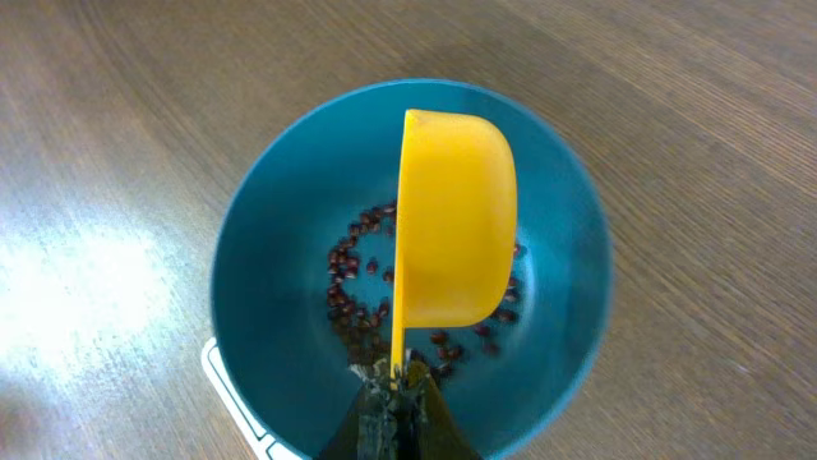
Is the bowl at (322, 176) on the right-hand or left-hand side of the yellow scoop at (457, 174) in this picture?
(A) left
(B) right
A
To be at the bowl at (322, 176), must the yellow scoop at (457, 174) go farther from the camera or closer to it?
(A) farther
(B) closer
A
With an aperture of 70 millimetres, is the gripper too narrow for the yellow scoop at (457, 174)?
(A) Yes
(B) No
B
